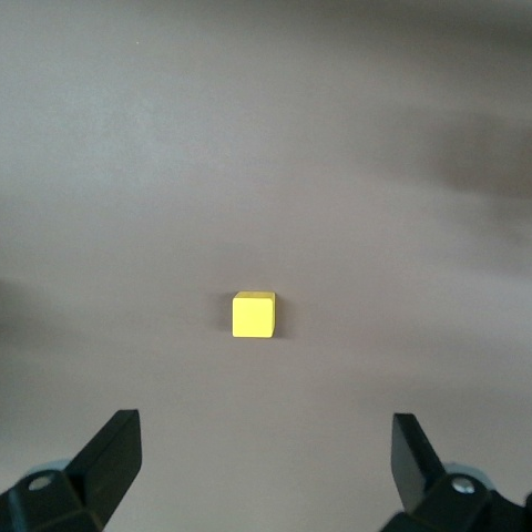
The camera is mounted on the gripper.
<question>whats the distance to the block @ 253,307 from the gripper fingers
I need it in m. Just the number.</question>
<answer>0.369</answer>
